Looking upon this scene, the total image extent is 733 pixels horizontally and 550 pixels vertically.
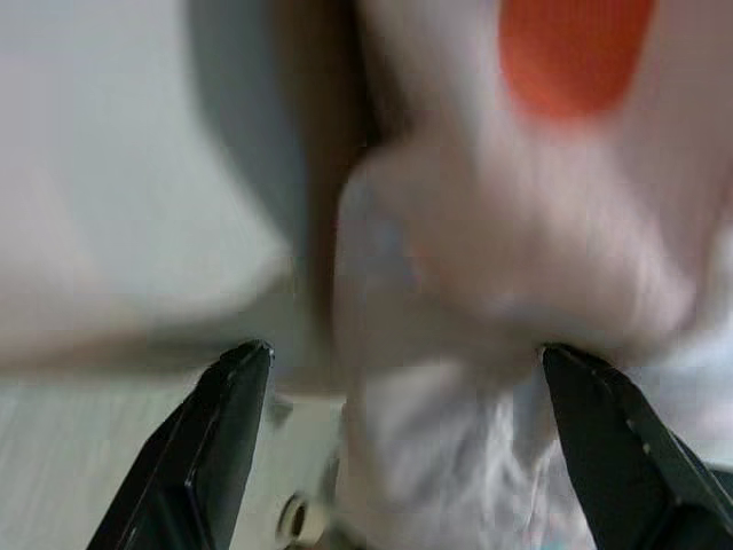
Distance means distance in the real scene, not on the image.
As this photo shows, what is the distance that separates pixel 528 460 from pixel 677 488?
0.056 meters

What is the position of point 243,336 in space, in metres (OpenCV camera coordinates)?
(-0.031, 0.015, 0.114)

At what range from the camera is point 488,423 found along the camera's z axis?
12.2 centimetres

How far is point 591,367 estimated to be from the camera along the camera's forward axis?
0.305ft

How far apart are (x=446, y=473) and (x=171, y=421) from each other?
77 millimetres

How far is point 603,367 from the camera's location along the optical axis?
0.092m

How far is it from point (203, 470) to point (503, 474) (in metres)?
0.084

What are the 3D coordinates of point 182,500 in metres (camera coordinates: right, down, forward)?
(-0.028, 0.034, 0.070)

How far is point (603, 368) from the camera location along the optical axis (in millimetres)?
91

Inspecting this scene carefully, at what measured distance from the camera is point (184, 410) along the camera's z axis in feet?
0.275

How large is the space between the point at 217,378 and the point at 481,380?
6.4 centimetres

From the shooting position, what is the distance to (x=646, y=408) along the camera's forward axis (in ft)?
0.265

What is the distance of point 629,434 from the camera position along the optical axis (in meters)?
0.078

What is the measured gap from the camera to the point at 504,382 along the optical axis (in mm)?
117

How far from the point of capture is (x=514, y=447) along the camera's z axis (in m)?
0.123

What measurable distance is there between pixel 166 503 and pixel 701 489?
7.9 cm

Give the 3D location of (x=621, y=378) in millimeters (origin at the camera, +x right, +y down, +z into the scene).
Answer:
(47, 20, 88)
